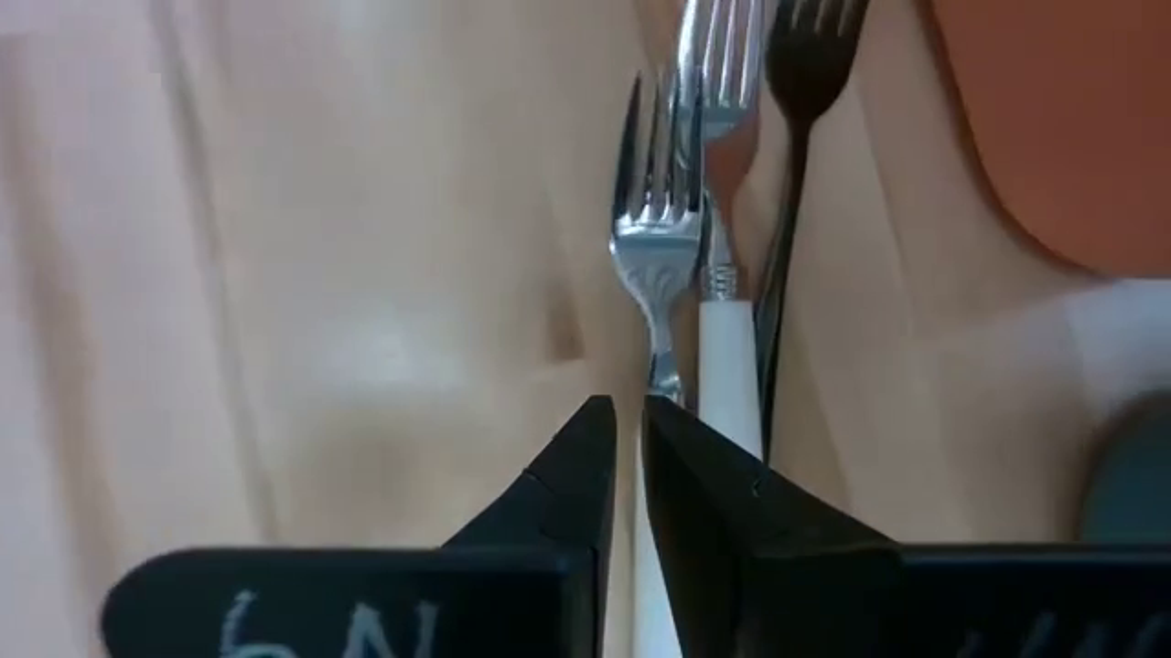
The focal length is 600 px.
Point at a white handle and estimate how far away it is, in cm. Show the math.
Location: (729, 395)
Edge pixels: (699, 381), (756, 378)
Span in the image = sqrt((756 - 699)^2 + (381 - 378)^2) = 57 px
True span ≈ 1.4 cm
Distance from the camera = focal length * true span / span in the image = 600 * 1.4 / 57 = 14.7 cm
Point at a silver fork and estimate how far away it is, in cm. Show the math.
Location: (655, 229)
Edge pixels: (611, 236), (700, 246)
Span in the image = sqrt((700 - 611)^2 + (246 - 236)^2) = 90 px
True span ≈ 2.2 cm
Distance from the camera = focal length * true span / span in the image = 600 * 2.2 / 90 = 14.7 cm
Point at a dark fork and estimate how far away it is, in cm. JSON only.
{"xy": [815, 35], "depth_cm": 15.8}
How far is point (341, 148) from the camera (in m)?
0.150
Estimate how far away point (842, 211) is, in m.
0.157
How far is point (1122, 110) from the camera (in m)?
0.113
